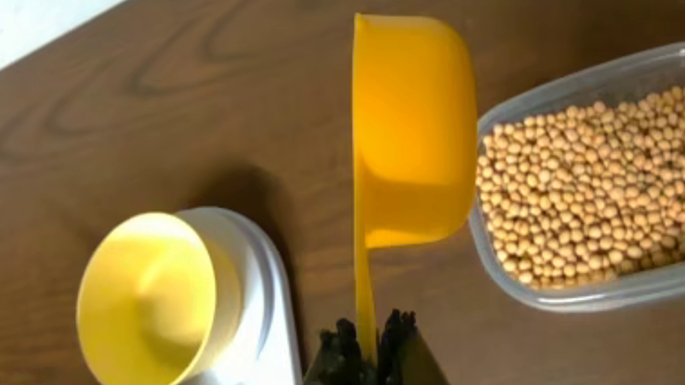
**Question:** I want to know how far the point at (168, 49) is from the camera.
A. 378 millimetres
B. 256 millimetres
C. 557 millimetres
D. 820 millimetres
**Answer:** C. 557 millimetres

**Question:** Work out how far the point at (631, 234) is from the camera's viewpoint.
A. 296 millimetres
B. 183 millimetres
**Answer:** A. 296 millimetres

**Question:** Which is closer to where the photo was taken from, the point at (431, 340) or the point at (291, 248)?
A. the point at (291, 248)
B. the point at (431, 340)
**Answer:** B. the point at (431, 340)

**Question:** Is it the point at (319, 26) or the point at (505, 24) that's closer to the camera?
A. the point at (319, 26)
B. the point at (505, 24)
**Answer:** B. the point at (505, 24)

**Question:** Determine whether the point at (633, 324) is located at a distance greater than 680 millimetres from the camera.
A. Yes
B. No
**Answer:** B. No

